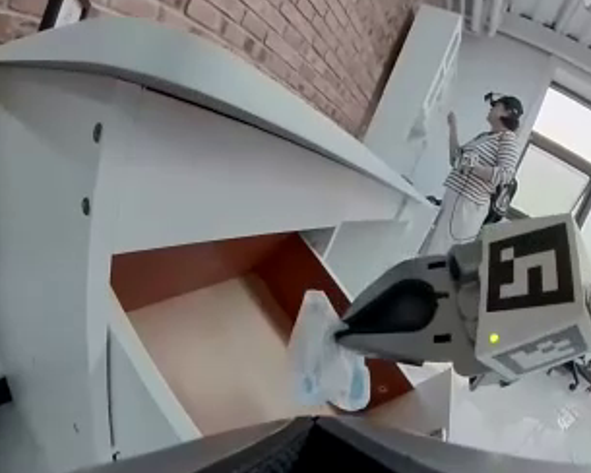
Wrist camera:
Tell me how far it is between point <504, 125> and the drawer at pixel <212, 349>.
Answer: That's roughly 224.5 cm.
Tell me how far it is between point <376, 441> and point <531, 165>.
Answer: That's roughly 359.0 cm.
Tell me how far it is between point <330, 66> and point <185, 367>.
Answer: That's roughly 132.2 cm.
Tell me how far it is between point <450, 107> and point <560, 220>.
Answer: That's roughly 306.6 cm.
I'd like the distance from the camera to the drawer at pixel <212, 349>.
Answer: Estimated at 30.2 cm.
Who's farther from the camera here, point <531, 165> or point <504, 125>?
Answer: Probably point <531, 165>.
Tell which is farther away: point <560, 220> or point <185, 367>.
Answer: I'd go with point <185, 367>.
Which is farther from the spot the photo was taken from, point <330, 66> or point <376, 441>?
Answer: I'd go with point <330, 66>.
